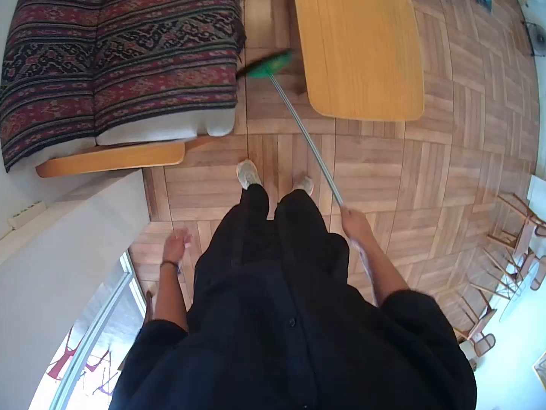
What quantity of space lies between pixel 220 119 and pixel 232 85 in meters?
0.139

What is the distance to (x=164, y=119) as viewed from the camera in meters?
0.783

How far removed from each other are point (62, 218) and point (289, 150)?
3.938 ft

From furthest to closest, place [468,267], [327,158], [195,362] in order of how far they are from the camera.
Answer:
1. [468,267]
2. [327,158]
3. [195,362]

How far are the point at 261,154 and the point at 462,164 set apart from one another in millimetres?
1636

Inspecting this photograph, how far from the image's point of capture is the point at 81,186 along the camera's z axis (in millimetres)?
706

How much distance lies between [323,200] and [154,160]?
95.6cm

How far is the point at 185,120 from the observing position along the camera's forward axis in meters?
0.797

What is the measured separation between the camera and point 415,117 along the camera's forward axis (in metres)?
0.872

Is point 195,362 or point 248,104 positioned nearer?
point 195,362

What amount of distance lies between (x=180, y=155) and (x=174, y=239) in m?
0.244

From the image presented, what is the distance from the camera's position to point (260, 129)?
1.237 m

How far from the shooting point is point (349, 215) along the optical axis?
0.561 meters

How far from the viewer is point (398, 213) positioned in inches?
60.23

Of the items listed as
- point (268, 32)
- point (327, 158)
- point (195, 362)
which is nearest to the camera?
point (195, 362)

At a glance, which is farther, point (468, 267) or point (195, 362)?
point (468, 267)

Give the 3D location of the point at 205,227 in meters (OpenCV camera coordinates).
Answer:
(-0.419, 0.142, 1.401)

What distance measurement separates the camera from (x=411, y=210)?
1.529 m

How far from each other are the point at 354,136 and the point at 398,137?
1.115ft

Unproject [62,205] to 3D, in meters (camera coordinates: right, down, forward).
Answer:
(-0.839, 0.007, 0.653)

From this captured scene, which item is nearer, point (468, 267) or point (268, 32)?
point (268, 32)

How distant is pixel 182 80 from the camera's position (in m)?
0.727

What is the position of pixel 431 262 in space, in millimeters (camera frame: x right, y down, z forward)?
(1506, 548, 1798)
